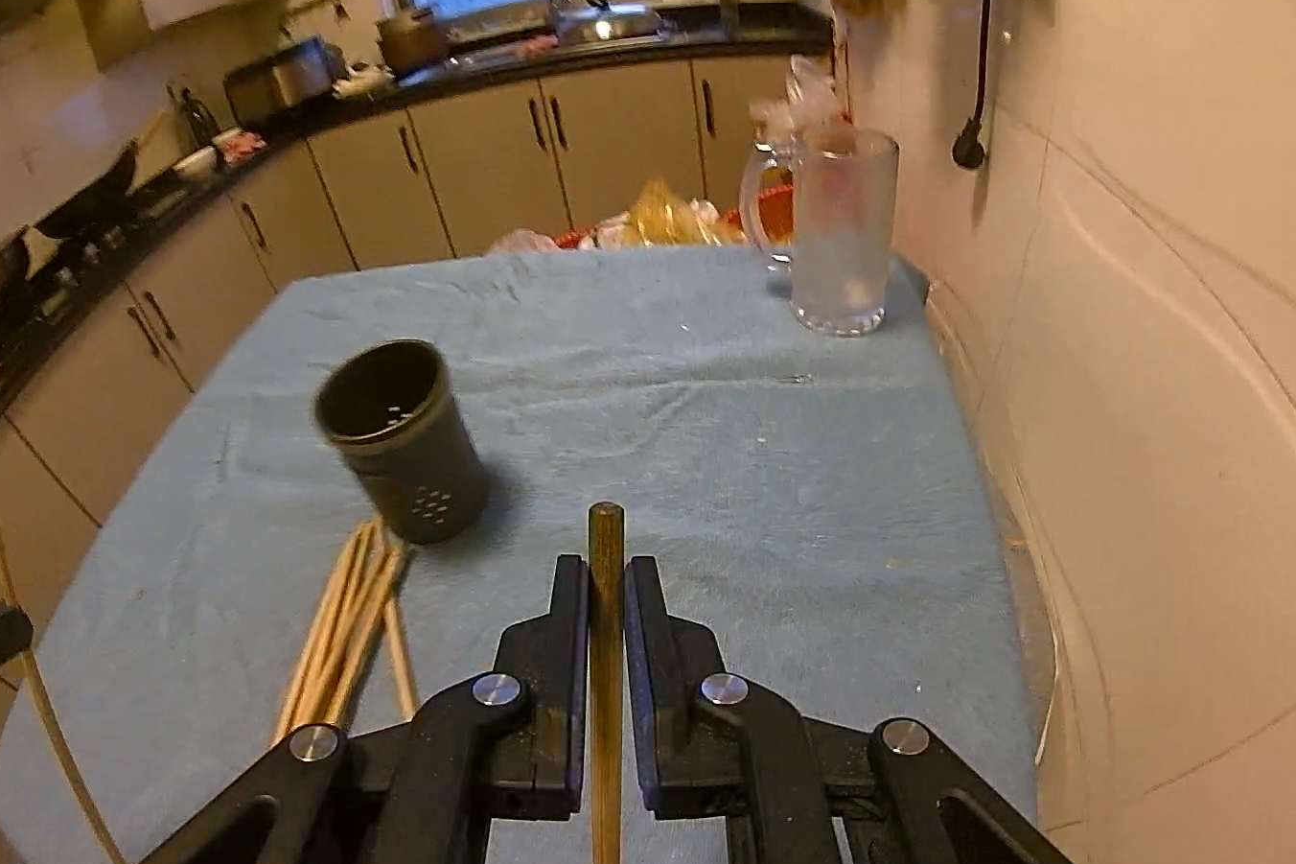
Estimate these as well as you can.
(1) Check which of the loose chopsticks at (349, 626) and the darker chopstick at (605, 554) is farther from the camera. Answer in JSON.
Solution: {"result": "loose chopsticks"}
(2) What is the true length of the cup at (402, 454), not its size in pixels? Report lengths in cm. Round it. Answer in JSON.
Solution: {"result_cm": 12}
